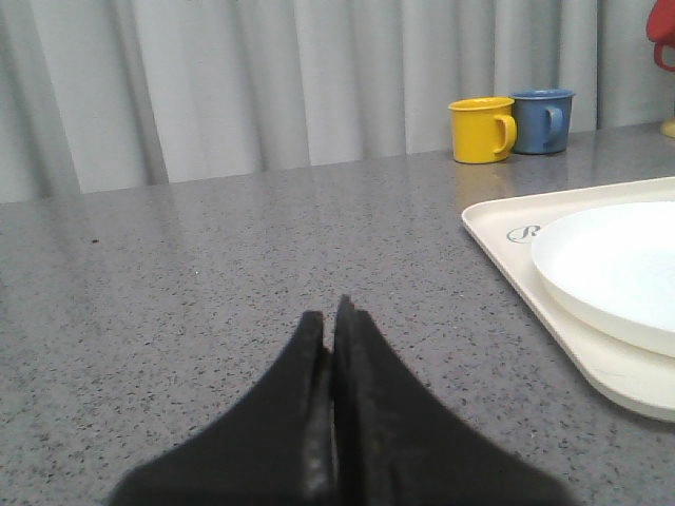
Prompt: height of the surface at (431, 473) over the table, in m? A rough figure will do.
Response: It's 0.11 m up.

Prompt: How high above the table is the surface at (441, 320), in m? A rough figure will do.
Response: Its height is 0.00 m.

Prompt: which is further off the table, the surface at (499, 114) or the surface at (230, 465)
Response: It's the surface at (230, 465).

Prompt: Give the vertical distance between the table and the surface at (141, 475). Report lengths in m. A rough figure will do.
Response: It's 0.12 m up.

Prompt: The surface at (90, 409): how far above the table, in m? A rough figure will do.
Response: It's 0.00 m up.

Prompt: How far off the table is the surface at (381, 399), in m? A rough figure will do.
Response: Its height is 0.11 m.

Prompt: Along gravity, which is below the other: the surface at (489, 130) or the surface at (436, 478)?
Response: The surface at (489, 130) is lower.

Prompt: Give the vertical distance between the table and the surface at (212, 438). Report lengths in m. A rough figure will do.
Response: It's 0.12 m up.

